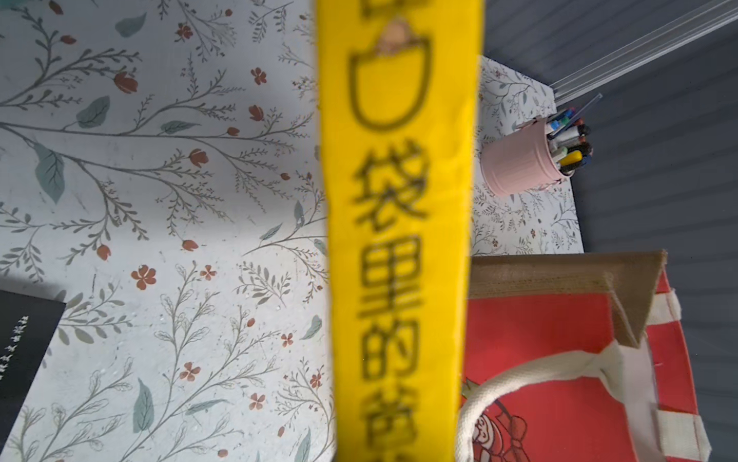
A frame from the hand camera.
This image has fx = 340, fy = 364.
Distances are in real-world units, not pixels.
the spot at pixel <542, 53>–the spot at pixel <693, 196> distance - 38 cm
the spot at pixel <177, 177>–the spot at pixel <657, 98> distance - 84 cm
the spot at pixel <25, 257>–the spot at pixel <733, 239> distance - 93 cm
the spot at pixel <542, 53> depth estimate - 67 cm
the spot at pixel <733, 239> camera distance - 57 cm
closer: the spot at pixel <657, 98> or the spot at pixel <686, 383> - The spot at pixel <686, 383>
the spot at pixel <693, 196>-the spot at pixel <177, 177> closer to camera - The spot at pixel <177, 177>
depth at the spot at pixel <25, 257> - 24 cm
